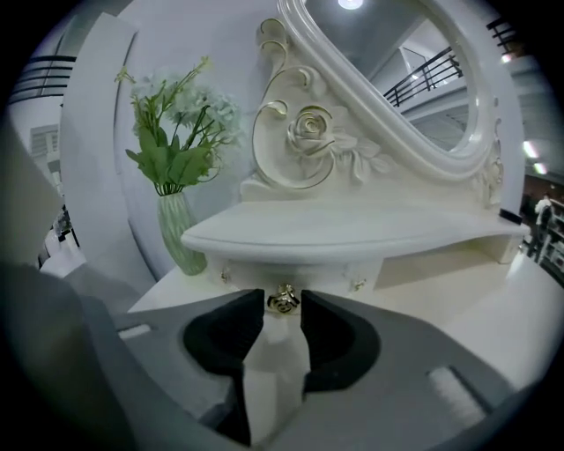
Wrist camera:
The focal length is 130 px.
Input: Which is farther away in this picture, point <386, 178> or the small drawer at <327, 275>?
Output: Point <386, 178>
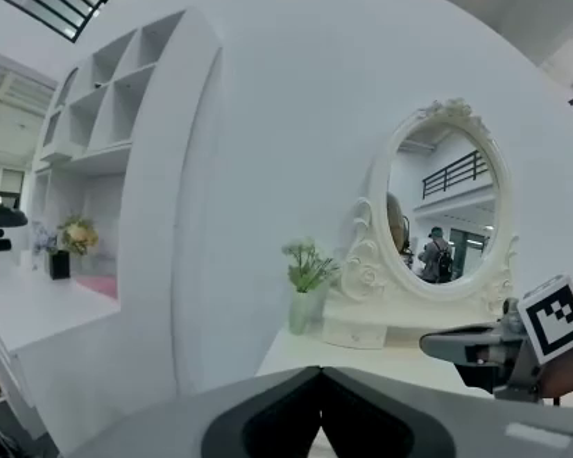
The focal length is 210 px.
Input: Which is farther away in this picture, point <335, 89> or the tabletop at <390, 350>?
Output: Point <335, 89>
